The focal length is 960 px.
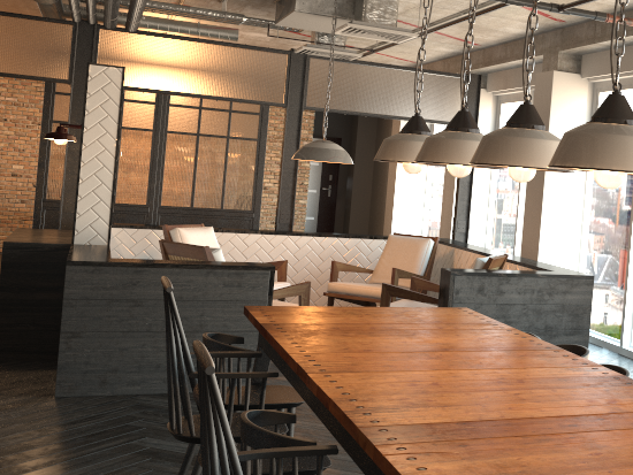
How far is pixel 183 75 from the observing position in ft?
35.5

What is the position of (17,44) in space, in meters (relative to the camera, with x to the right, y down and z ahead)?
(-2.65, -1.85, 10.53)

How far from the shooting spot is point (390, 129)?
55.0 ft

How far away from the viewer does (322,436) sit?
5760 mm

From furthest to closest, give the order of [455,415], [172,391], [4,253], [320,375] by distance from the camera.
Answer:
1. [4,253]
2. [172,391]
3. [320,375]
4. [455,415]

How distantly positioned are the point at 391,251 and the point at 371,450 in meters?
7.23

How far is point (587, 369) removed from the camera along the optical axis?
3.69 metres

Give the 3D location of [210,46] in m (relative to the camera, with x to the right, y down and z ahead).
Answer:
(-1.03, -1.98, 10.83)

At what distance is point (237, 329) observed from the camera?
685 centimetres

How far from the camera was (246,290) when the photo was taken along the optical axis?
269 inches

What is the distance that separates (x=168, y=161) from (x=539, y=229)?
14.5 feet

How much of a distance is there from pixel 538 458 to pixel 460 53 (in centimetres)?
1028

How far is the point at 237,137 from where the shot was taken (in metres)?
12.0

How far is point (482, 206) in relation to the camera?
12320 mm

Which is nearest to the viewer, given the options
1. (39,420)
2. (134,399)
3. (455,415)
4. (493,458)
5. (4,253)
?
(493,458)

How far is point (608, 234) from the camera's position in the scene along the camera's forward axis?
29.8 feet

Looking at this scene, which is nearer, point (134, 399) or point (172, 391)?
point (172, 391)

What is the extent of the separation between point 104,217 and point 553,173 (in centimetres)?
408

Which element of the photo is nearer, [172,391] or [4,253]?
[172,391]

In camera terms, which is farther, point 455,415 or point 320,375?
point 320,375

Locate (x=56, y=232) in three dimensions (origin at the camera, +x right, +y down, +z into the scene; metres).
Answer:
(-1.90, -0.05, 8.73)

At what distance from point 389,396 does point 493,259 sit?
14.8 ft

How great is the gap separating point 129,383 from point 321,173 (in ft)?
39.4
